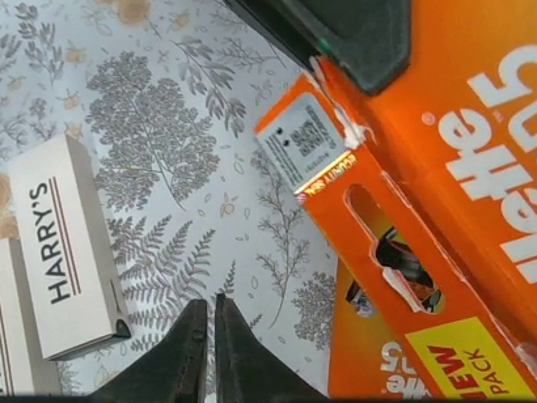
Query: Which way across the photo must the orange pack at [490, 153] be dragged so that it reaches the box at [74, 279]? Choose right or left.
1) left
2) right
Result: 1) left
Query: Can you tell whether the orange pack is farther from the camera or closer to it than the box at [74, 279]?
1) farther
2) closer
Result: 2) closer
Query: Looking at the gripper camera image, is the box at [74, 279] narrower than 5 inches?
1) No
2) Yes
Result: 2) Yes
